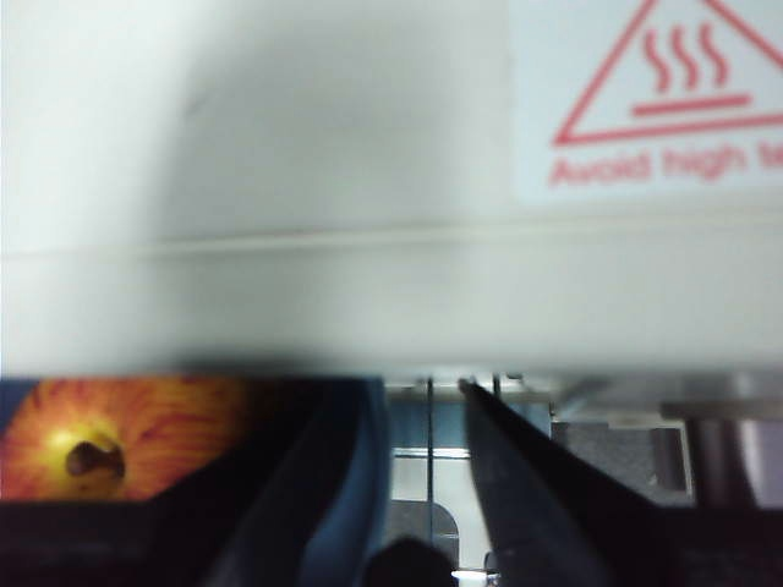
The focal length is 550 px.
To center on the apple at (82, 439), the arm must translate left.
